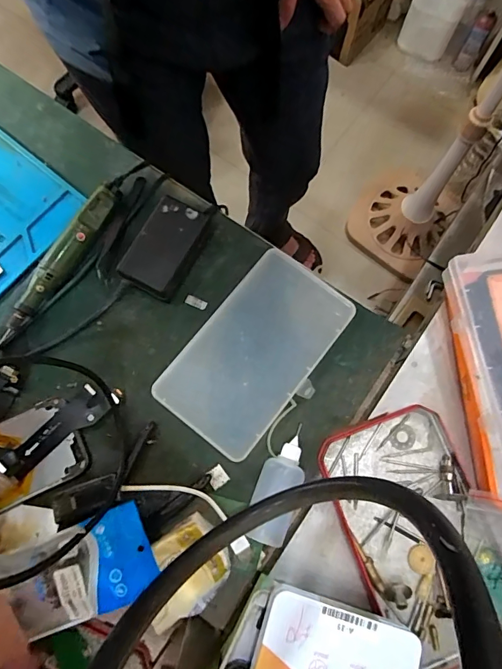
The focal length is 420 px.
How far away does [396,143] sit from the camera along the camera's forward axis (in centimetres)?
127.9

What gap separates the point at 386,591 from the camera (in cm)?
30.3

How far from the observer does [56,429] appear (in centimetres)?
35.6

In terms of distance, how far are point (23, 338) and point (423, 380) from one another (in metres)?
0.352

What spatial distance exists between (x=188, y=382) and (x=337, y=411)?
134mm

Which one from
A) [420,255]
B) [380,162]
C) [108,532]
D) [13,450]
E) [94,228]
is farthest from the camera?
[380,162]

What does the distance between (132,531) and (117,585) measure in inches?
1.53

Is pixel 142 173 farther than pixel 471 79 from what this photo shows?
No

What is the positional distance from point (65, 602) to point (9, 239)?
0.319m

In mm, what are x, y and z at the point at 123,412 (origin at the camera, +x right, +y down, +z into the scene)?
(-111, 68, 364)

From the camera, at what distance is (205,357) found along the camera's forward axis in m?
0.371

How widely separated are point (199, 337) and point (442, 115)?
130.9 centimetres

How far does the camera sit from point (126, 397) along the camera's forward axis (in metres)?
0.369

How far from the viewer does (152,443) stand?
14.08 inches

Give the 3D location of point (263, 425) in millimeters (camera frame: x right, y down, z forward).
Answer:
(11, 77, 350)

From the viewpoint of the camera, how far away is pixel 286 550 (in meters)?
0.316

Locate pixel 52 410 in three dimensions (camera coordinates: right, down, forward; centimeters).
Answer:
(-17.0, 6.5, 36.1)

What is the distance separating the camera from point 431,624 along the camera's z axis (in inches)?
11.83

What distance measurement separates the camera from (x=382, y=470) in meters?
0.331

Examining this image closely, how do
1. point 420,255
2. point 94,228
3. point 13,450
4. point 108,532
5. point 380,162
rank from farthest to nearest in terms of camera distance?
1. point 380,162
2. point 420,255
3. point 94,228
4. point 13,450
5. point 108,532

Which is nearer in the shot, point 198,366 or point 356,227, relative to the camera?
point 198,366

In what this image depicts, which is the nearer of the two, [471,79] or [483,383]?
[483,383]

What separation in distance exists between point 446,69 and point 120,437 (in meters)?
1.517
